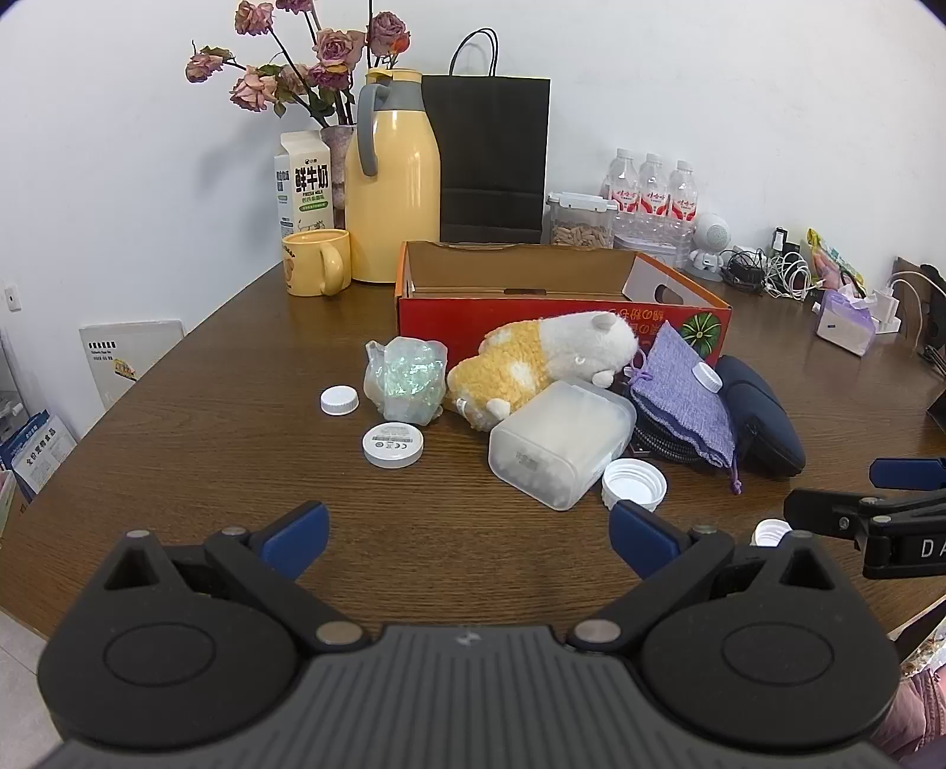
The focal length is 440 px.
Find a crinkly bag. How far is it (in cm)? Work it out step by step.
Location: (405, 378)
Endpoints: (401, 421), (408, 337)
Size in the image = √((408 − 401)² + (421 − 337)²) = 84 px
True size ≈ 5.9 cm
Depth = focal length × true size ÷ size in the image = 440 × 5.9 ÷ 84 = 30.9 cm
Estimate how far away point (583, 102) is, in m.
0.67
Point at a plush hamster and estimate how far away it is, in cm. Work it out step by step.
Location: (544, 361)
Endpoints: (445, 397), (631, 327)
Size in the image = √((631 − 445)² + (397 − 327)²) = 199 px
True size ≈ 13.7 cm
Depth = focal length × true size ÷ size in the image = 440 × 13.7 ÷ 199 = 30.3 cm
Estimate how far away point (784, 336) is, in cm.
53.3
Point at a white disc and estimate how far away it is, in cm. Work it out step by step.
Location: (393, 445)
Endpoints: (361, 446), (423, 446)
Size in the image = 423 − 361 = 62 px
True size ≈ 4.1 cm
Depth = focal length × true size ÷ size in the image = 440 × 4.1 ÷ 62 = 29.1 cm
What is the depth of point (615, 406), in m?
0.27
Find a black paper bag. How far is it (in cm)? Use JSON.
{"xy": [491, 160], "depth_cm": 64.0}
